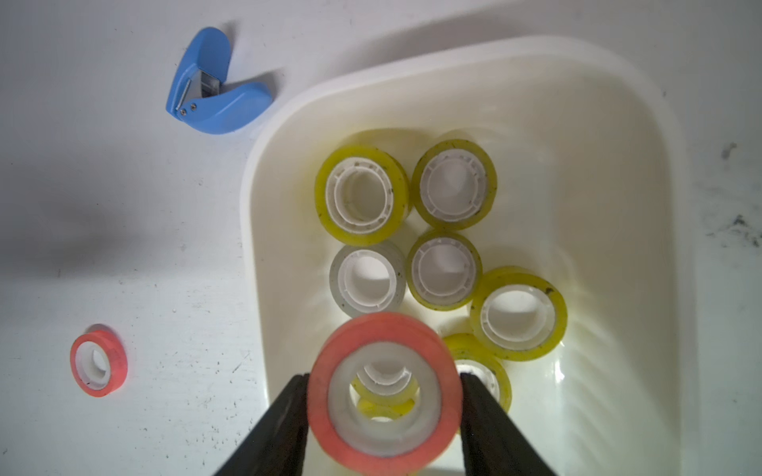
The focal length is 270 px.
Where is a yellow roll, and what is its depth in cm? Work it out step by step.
Location: (522, 344)
Opposite edges: (499, 357), (536, 276)
Apparent size = sqrt((536 - 499)^2 + (357 - 276)^2) = 89 px
Actual size ≈ 4.6 cm
Depth = focal length * actual size / apparent size = 270 * 4.6 / 89 = 14.0 cm
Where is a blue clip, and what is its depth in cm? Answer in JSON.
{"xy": [215, 113], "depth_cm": 16.6}
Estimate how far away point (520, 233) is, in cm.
15.6
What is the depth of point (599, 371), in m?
0.144
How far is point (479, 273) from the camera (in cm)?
14.7
